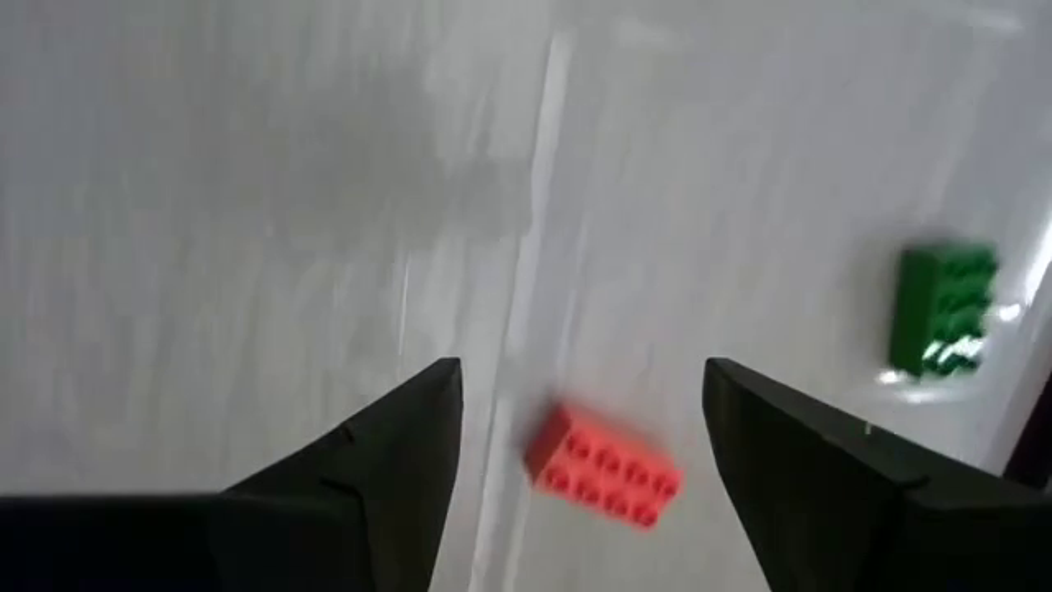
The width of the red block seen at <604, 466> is 4cm.
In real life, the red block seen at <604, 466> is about 7cm long.
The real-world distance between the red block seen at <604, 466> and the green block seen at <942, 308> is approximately 17cm.
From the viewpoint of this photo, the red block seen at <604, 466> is 23cm away.
